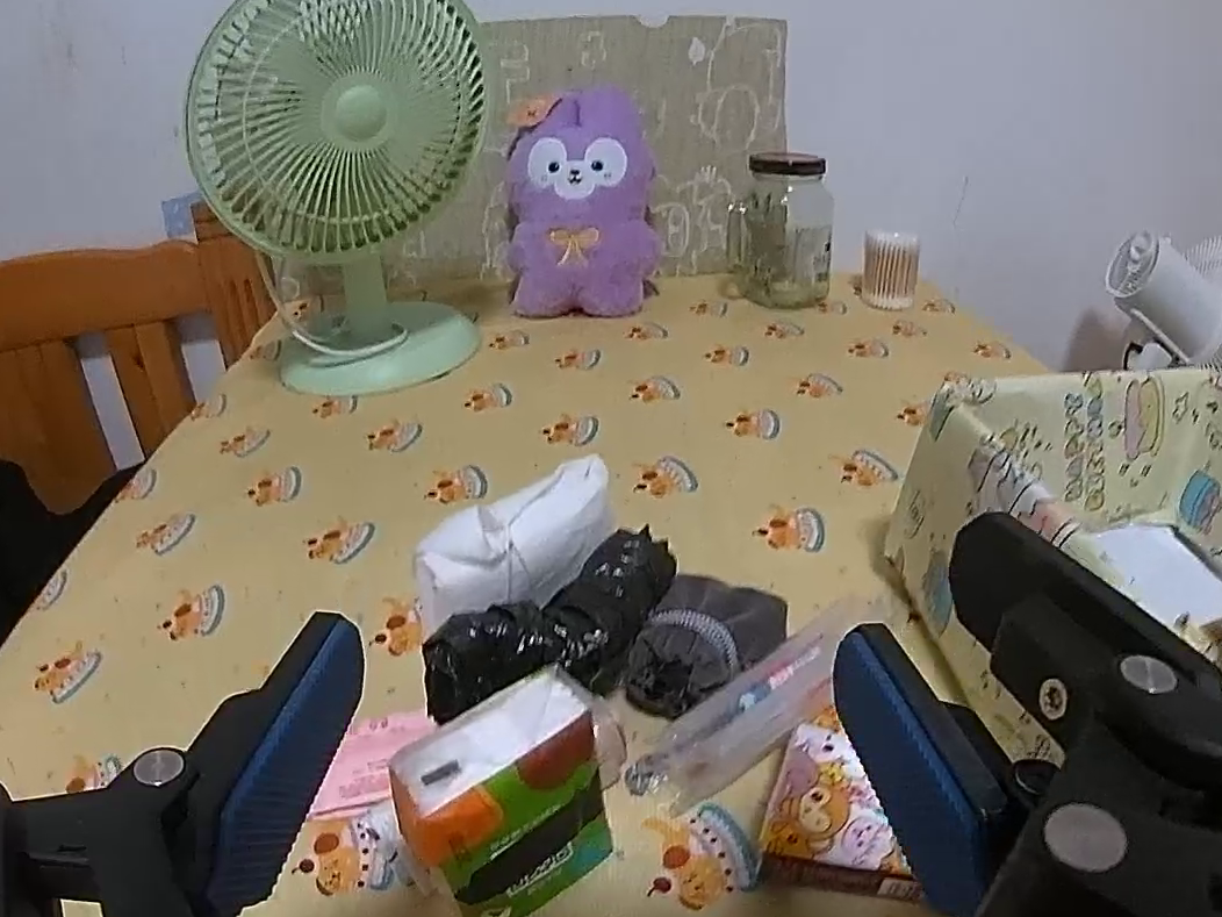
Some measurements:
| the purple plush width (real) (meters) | 0.125 |
